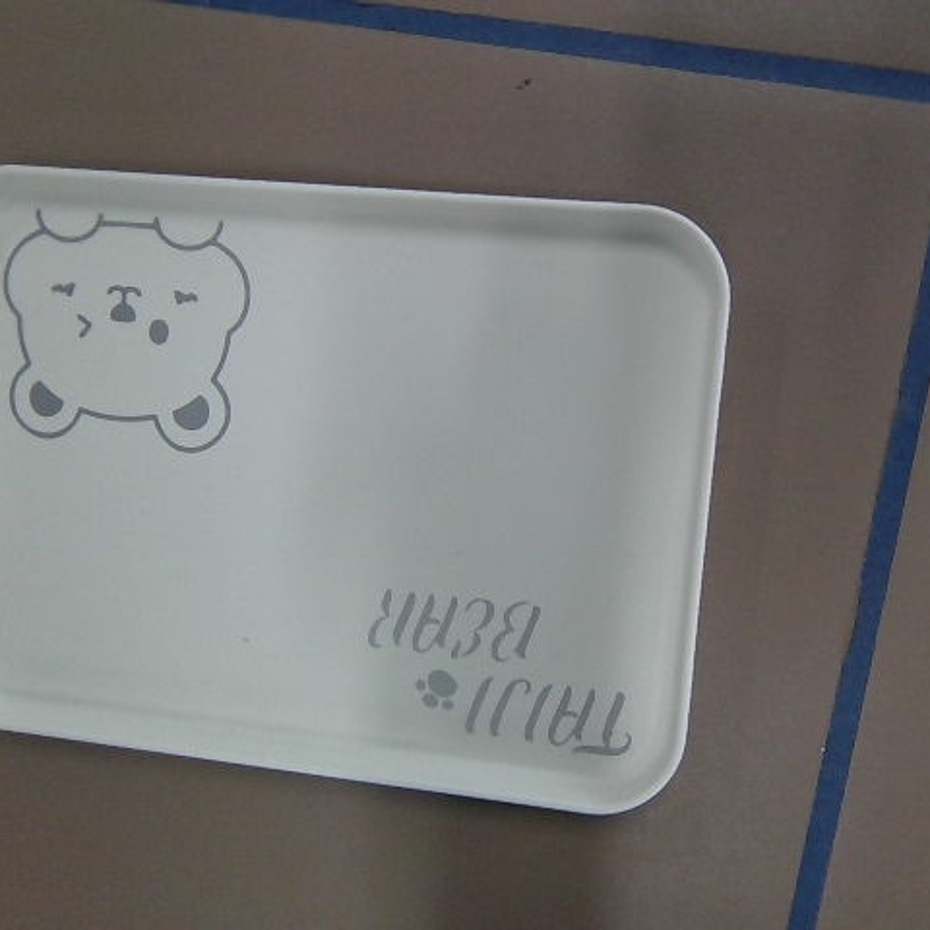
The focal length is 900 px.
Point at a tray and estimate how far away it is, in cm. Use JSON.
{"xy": [326, 475], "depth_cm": 34.7}
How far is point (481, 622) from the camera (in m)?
0.343
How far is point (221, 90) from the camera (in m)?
0.345
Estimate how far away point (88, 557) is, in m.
0.359
